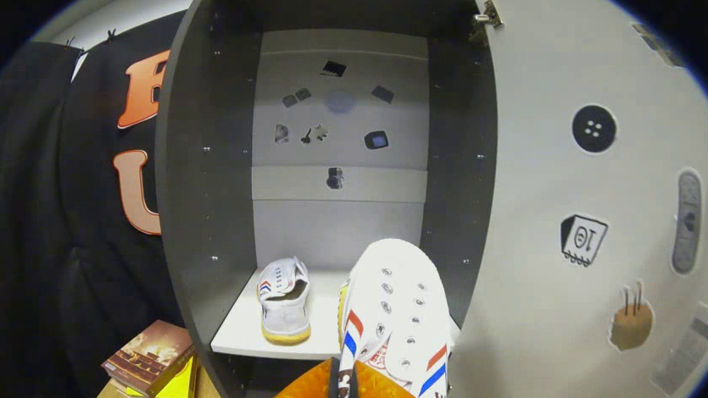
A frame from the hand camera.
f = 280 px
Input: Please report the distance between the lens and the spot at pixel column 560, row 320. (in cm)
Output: 15.6 centimetres.
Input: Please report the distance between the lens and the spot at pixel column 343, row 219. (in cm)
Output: 56.0 centimetres.
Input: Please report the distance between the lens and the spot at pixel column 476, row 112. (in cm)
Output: 33.8 centimetres.
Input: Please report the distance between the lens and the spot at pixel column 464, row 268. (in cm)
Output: 35.6 centimetres.
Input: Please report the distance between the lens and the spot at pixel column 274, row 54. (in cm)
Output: 52.0 centimetres.
